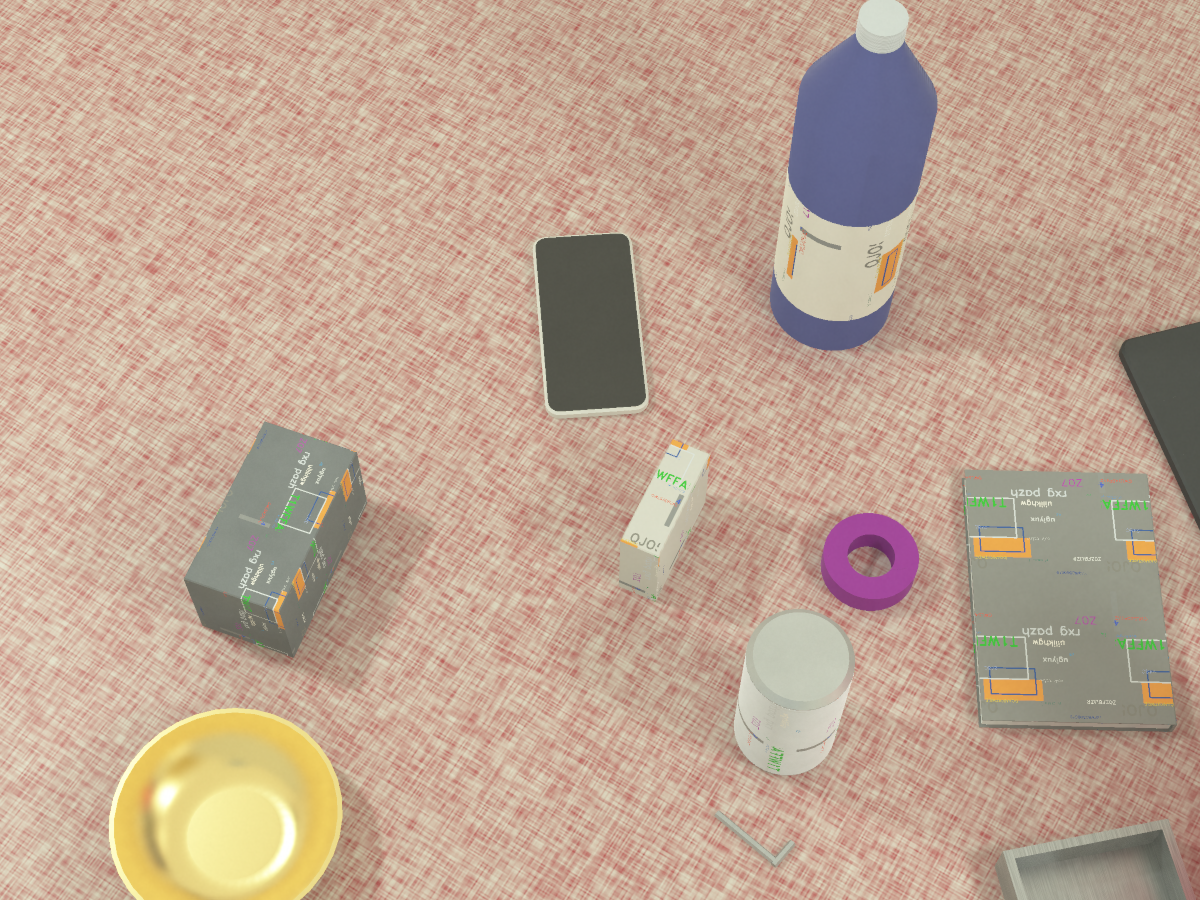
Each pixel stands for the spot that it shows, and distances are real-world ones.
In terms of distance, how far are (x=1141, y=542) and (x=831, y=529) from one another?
20.9 cm

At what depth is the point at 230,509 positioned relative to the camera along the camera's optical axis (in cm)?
133.9

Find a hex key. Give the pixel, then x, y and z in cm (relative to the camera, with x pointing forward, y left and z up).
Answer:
(754, 843), at (130.7, -9.8, -24.9)

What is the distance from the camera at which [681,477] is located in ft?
4.453

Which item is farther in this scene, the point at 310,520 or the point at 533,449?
the point at 533,449

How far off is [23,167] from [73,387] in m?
0.202

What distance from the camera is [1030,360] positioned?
58.44 inches

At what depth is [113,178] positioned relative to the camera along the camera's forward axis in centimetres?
155.7

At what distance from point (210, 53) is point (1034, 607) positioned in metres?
0.763

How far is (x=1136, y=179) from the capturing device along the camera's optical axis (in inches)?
61.49

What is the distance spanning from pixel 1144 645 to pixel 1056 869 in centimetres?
16.5

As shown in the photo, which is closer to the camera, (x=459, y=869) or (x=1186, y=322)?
(x=459, y=869)

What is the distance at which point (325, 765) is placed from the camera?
1297mm

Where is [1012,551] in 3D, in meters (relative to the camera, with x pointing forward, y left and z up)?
(1.396, -0.279, -0.069)

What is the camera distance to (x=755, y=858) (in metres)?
1.306

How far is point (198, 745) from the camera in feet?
4.329

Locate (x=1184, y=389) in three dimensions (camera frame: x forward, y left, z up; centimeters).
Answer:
(146.0, -41.3, 4.3)

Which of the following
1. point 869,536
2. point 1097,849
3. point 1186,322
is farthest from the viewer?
point 1186,322
